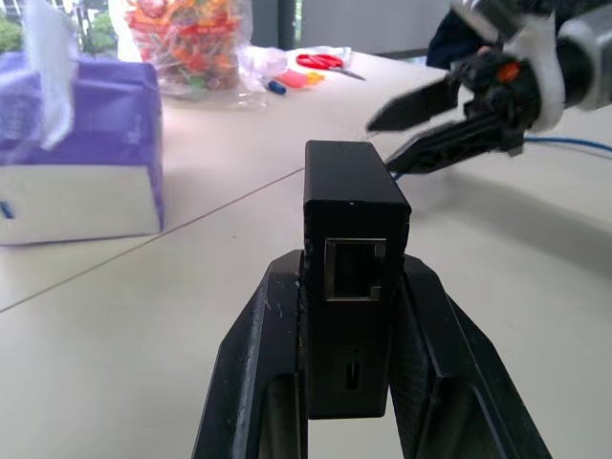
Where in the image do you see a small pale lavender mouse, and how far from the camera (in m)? no small pale lavender mouse visible
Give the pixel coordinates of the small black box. (349, 249)
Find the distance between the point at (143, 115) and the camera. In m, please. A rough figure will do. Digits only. 0.24
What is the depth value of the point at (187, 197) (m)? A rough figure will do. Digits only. 0.29
